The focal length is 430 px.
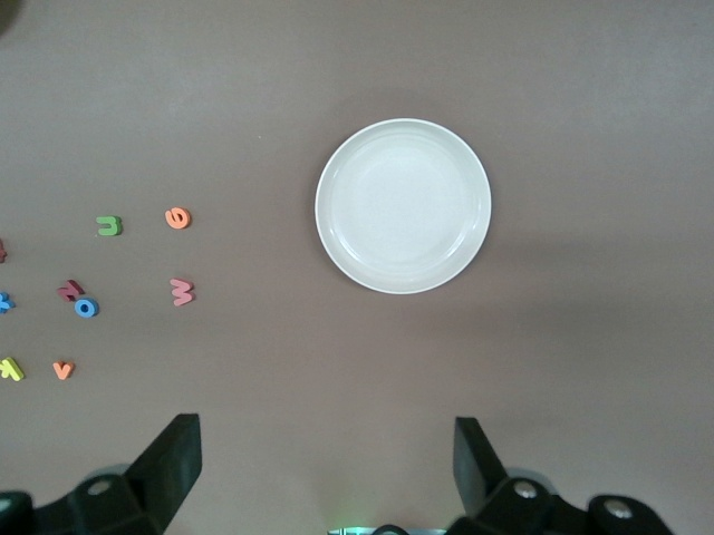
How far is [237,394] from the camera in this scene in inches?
23.07

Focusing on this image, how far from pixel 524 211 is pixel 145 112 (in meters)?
0.454

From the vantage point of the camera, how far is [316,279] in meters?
0.538

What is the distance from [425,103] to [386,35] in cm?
8.2

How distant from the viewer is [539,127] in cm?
48.2

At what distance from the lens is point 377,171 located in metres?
0.496

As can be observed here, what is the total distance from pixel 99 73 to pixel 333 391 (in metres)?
0.473

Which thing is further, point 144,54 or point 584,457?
point 584,457

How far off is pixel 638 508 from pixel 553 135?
18.38 inches

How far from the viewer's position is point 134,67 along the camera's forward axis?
0.477m

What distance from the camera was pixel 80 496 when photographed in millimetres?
101

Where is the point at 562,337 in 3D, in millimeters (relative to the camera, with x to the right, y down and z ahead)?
(259, 87, 549)

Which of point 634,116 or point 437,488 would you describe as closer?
point 634,116

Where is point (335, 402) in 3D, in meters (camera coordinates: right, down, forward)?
(-0.033, 0.182, 0.585)

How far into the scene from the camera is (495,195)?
0.504 m

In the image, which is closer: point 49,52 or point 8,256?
point 49,52

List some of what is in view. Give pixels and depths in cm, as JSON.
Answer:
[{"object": "beige plate", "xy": [403, 206], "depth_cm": 50.6}]

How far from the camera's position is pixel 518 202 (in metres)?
0.506
